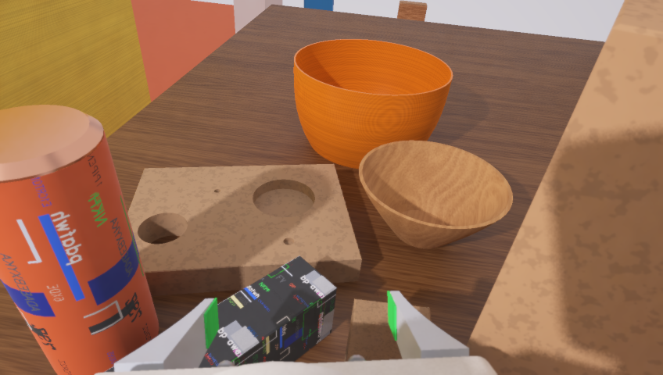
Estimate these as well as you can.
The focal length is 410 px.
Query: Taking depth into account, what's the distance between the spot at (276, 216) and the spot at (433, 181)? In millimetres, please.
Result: 134
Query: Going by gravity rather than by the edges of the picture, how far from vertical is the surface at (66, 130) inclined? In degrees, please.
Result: 90
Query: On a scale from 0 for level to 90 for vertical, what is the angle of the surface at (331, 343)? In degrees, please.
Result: 0
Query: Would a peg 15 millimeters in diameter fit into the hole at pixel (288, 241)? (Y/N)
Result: N
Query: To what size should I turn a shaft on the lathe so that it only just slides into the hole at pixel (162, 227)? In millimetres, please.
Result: 32
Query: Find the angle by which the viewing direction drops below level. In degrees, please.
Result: 36
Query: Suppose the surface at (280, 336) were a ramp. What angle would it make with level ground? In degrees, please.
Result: 90
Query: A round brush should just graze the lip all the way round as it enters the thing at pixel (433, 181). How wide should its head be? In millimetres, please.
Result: 105
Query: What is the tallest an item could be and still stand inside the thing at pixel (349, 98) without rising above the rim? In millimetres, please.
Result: 75
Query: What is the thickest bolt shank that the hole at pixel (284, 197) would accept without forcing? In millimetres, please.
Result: 47
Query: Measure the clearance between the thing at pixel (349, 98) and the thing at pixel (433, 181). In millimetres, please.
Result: 15
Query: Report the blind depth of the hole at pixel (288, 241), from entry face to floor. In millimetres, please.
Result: 3
